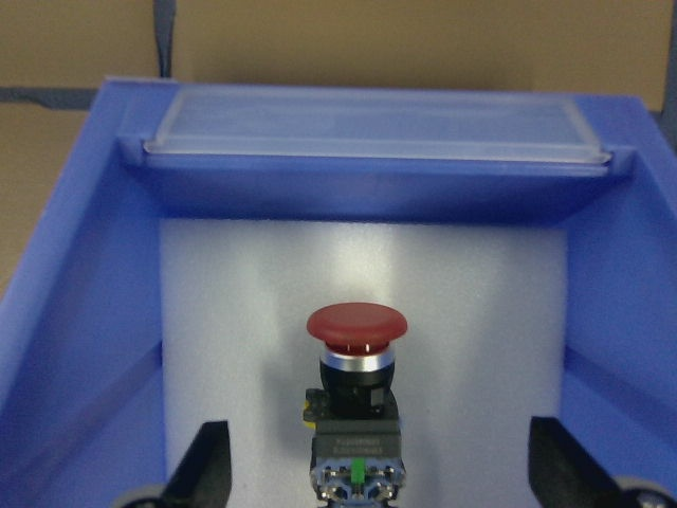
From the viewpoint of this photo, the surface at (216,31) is 0.226 meters away.
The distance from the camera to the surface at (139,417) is 0.186 meters.
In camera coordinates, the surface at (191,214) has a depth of 0.201 meters.
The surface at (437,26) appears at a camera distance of 0.229 meters.
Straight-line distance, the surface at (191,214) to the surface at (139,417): 0.081 meters.
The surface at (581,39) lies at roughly 0.232 meters from the camera.
